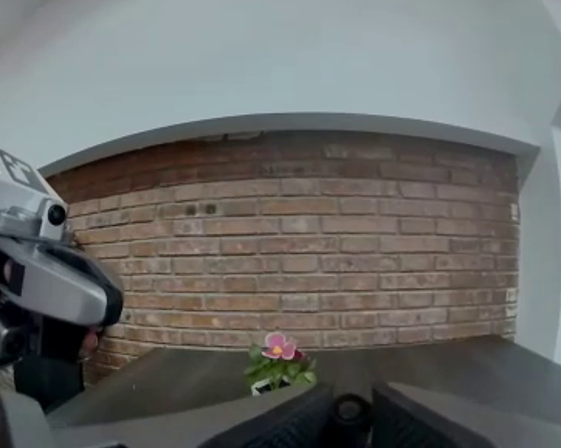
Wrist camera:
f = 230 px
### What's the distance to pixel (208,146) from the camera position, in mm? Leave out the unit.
809

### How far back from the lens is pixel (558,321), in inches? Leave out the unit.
12.9

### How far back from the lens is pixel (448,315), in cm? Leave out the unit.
57.4

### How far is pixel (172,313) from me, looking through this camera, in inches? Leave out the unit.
29.9

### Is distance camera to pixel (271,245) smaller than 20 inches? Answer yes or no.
No.

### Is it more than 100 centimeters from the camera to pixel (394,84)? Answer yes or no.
No.

